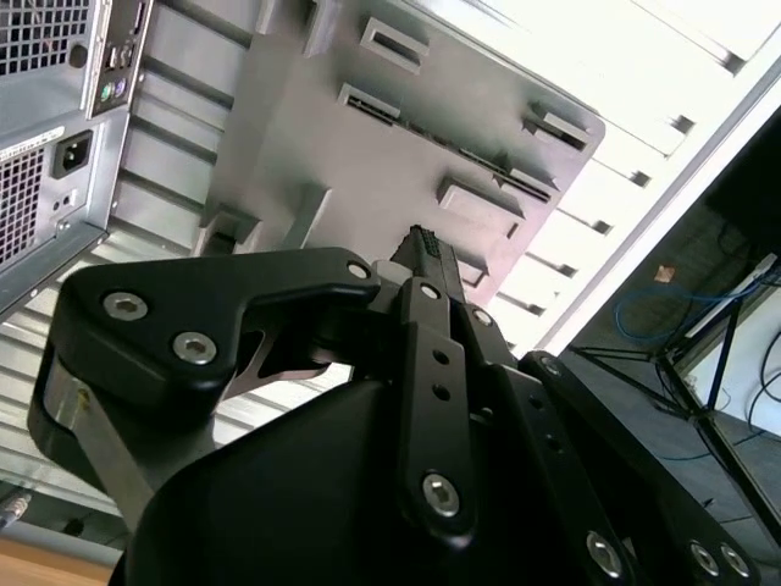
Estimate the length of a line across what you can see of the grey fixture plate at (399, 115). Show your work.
True size ~ 20.8 cm
Edges: (237, 98), (562, 194)
Size in the image = sqrt((562 - 237)**2 + (194 - 98)**2) = 339 px
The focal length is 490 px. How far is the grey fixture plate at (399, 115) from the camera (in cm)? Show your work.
Depth = focal length * true size / size in the image = 490 * 20.8 / 339 = 30.1 cm
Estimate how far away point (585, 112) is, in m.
0.293
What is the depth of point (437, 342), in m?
0.101
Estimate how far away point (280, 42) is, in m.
0.278
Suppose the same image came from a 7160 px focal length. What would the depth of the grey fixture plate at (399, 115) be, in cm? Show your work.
Depth = focal length * true size / size in the image = 7160 * 20.8 / 339 = 439.3 cm
